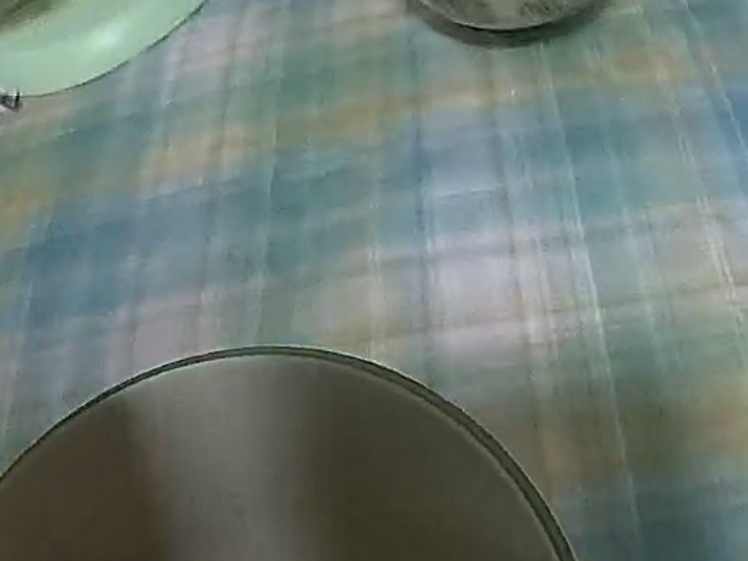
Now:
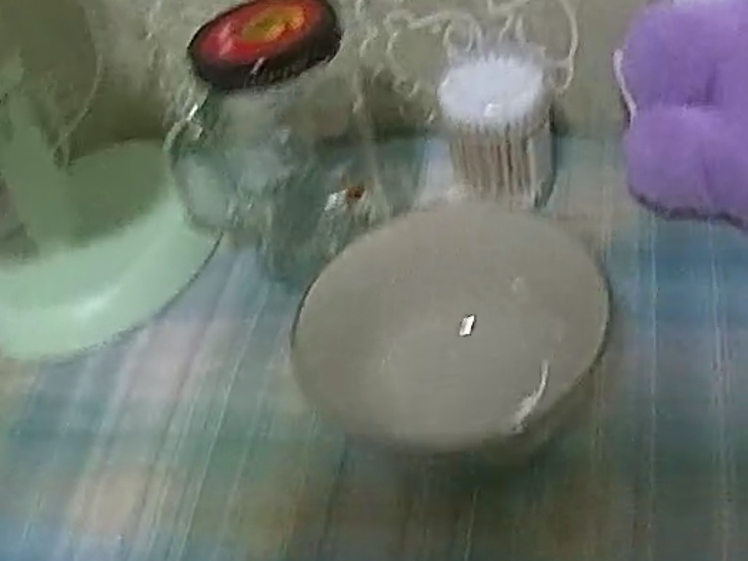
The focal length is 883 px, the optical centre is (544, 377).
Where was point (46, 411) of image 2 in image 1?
[93, 114]
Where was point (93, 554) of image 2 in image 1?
[179, 195]
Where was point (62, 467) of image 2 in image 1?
[123, 148]
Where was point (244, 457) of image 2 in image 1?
[315, 82]
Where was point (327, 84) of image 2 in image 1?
out of view
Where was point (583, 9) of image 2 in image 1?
out of view
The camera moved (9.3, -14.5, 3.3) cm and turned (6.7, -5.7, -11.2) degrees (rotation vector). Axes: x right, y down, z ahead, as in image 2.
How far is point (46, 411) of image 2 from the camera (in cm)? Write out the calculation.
Match in image 1: (93, 114)
Lens distortion: too large to triangulate
Estimated depth: about 41.1 cm
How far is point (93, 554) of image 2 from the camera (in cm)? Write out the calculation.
Match in image 1: (179, 195)
Lens distortion: too large to triangulate
Estimated depth: about 35.9 cm
